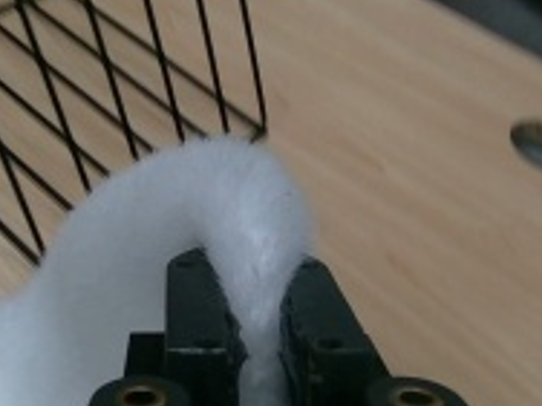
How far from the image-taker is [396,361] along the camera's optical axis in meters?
0.296

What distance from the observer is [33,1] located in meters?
0.414

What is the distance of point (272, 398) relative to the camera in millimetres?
88

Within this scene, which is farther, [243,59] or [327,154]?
[243,59]

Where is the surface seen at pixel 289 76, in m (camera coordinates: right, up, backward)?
(0.010, 0.081, -0.419)

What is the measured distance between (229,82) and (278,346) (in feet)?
1.073

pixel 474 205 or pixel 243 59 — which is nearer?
pixel 474 205

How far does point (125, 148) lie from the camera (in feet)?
1.139

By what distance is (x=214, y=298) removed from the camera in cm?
9.1

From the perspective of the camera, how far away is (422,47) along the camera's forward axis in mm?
468

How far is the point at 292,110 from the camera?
0.397 m

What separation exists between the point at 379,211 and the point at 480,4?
1524mm

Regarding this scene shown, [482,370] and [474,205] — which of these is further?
[474,205]

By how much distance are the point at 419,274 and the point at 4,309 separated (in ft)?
0.673

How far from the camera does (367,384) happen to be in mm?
78

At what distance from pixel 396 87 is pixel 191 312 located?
1.209 feet

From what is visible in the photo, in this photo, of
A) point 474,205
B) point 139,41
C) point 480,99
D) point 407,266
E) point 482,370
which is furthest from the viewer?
point 480,99

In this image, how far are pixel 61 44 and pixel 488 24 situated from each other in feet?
4.817

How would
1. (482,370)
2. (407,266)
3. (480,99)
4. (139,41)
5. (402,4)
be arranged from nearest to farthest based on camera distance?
(482,370), (407,266), (139,41), (480,99), (402,4)

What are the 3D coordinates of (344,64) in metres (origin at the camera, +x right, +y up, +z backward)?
(0.047, 0.091, -0.437)

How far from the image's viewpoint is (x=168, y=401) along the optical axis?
0.067 m

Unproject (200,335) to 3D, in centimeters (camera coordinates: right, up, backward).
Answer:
(-0.9, -1.7, -8.0)

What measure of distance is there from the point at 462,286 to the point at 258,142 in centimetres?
13.7
